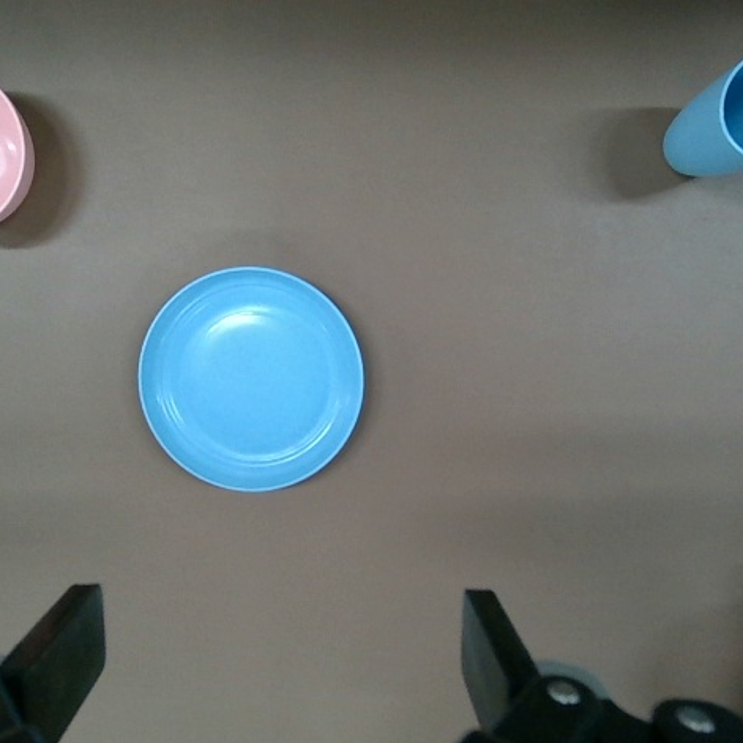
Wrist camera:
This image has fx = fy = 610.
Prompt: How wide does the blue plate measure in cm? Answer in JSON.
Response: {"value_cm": 19.9}

